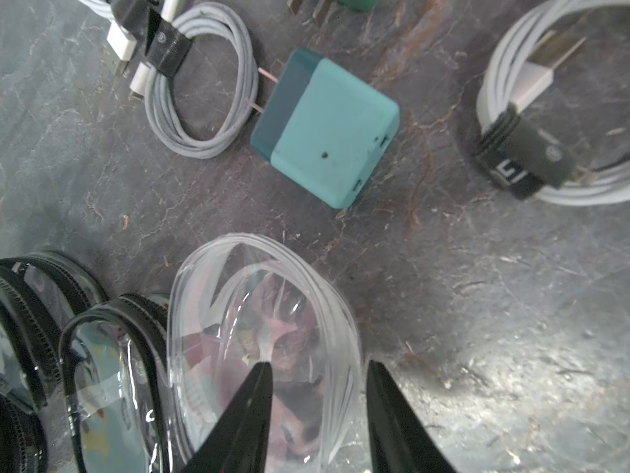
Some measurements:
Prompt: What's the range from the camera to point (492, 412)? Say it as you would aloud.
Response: One hundred seven millimetres.

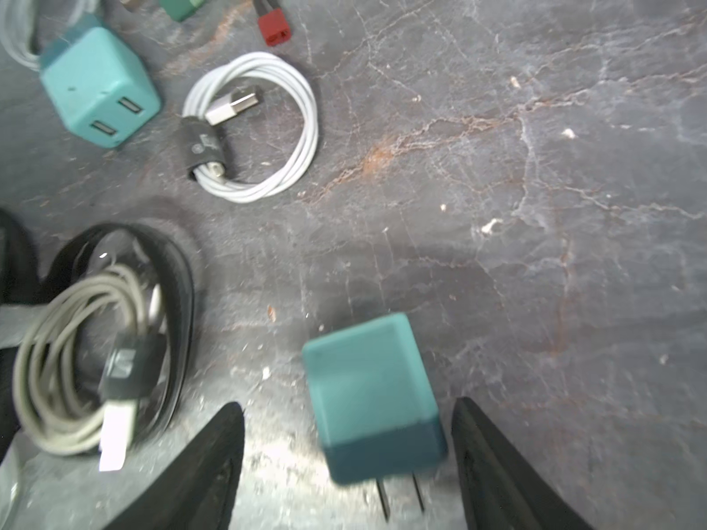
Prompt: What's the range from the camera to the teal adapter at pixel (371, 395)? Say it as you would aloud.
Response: One hundred one millimetres.

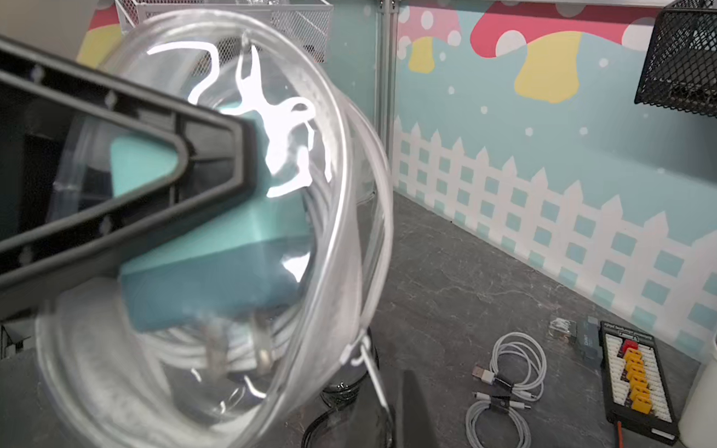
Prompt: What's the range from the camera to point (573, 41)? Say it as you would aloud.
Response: Five hundred eighteen millimetres.

